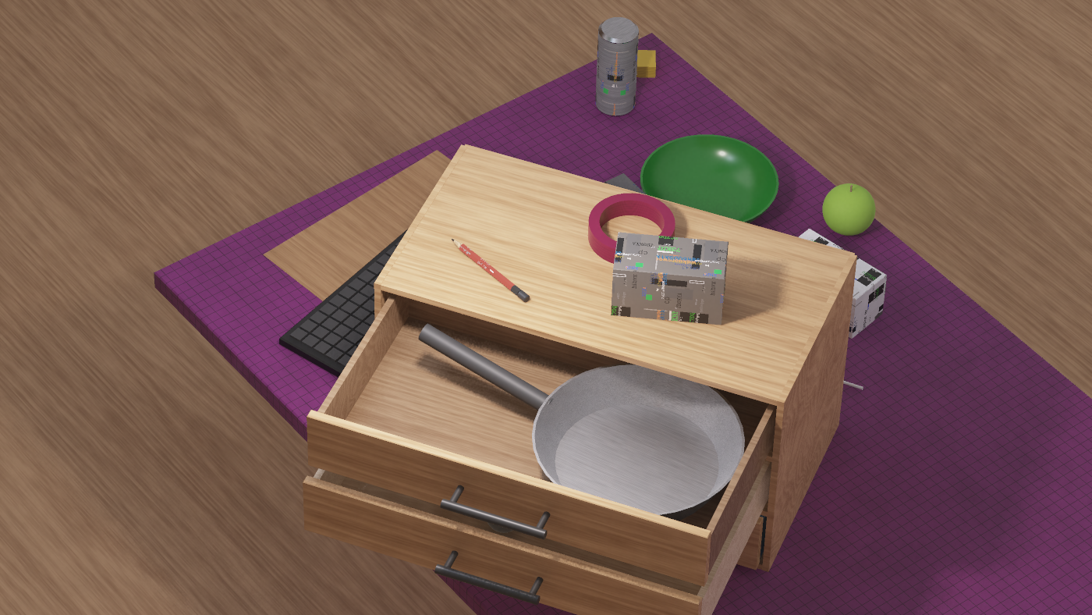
The camera sees the bowl near (712, 176) at a depth of 15.9 feet.
The segment joining the point at (832, 417) and the pencil near (492, 271) has a length of 1.6 feet.
From the viewpoint of this photo, the box near (669, 278) is 13.8 feet away.
The pencil near (492, 271) has a depth from the camera of 14.1 feet.
Of the point at (832, 417) and the point at (477, 110), the one with the larger depth is the point at (477, 110).
The range from the camera to the point at (586, 54) is 19.7 feet.
